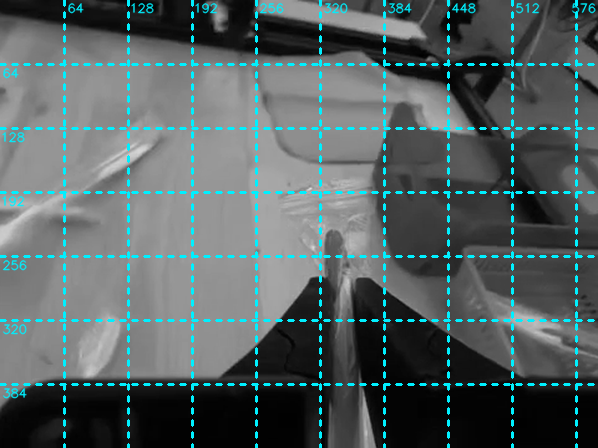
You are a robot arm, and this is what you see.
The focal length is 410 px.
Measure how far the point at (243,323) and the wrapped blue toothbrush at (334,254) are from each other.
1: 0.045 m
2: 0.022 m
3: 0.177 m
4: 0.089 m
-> 3
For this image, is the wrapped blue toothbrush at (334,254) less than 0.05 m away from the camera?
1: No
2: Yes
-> 1
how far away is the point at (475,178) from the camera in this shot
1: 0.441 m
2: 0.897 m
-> 1
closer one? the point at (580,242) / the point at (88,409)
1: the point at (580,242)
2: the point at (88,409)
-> 2
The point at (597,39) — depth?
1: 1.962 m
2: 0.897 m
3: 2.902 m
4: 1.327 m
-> 3
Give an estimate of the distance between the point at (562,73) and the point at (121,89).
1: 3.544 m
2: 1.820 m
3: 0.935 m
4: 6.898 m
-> 1
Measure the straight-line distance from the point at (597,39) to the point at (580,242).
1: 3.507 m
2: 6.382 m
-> 1
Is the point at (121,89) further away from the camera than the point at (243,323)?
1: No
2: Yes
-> 2
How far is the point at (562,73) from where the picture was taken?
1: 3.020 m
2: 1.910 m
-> 1
